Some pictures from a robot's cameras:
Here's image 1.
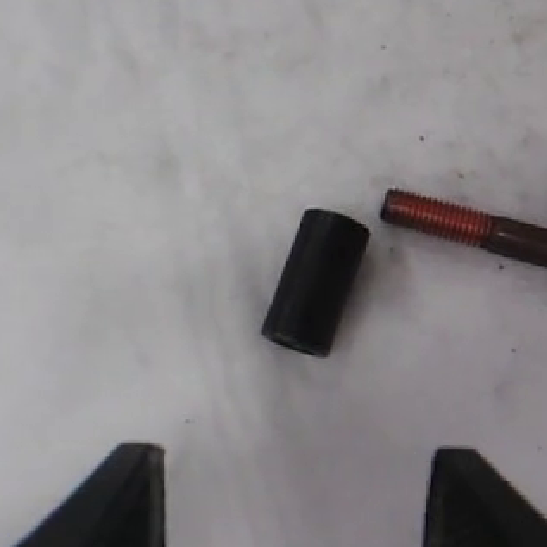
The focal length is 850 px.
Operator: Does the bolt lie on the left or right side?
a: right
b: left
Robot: a
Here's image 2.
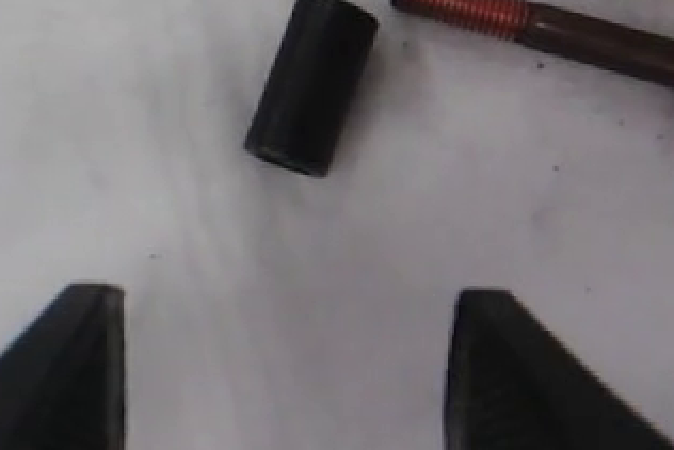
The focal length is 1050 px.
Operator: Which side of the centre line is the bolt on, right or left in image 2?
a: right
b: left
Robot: a
